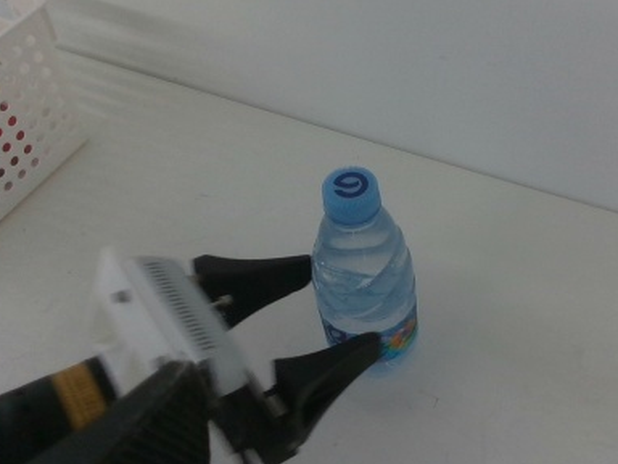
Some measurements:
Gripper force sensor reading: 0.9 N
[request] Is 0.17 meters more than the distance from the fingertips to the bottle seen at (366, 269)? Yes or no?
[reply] no
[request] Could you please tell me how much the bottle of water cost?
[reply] Sorry, I can't tell from the photo.
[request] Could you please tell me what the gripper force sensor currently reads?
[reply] It reads 0.9 N.
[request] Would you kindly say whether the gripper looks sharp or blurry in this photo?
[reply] The gripper looks rather blurry, especially towards the lower left.
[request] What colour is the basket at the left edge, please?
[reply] The basket at the left edge is white.
